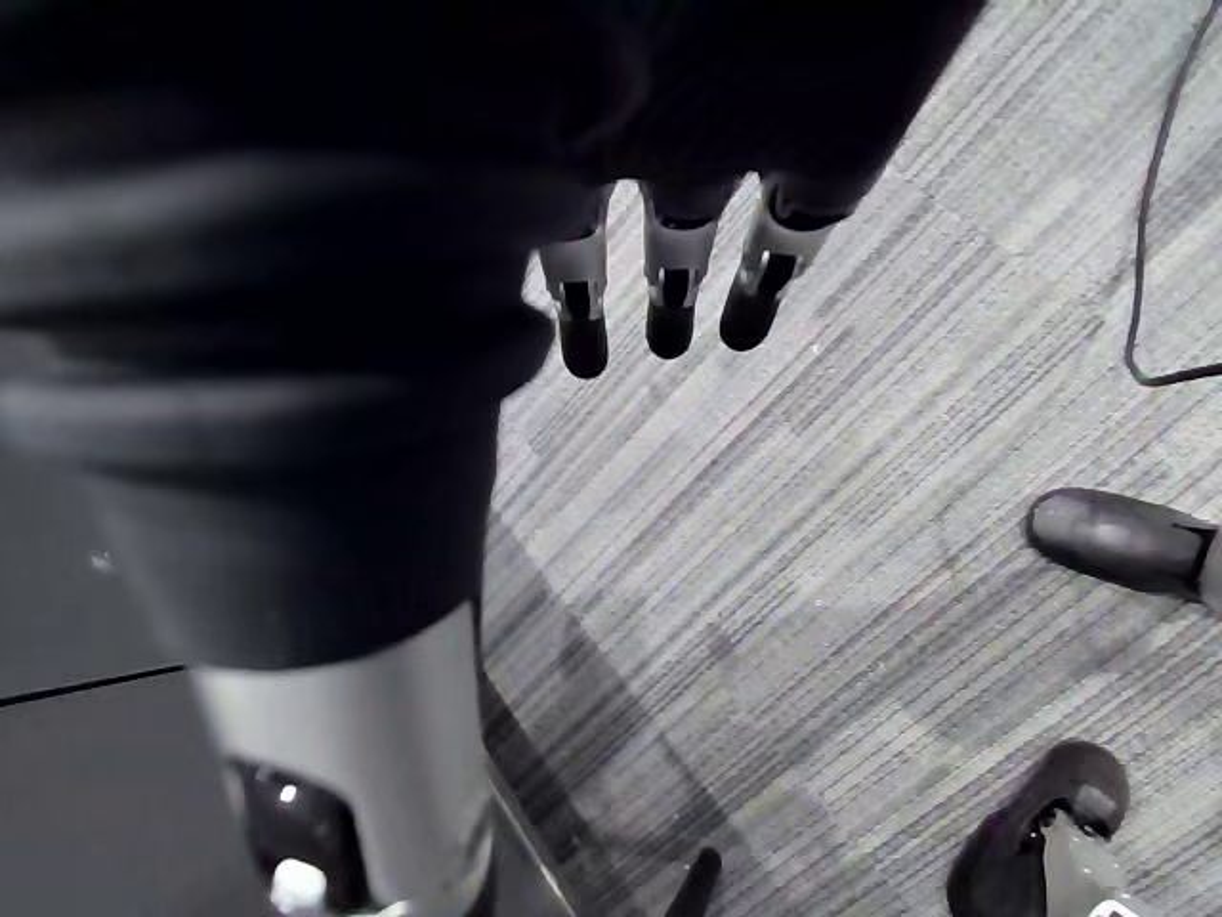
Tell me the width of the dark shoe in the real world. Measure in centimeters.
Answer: 7.4
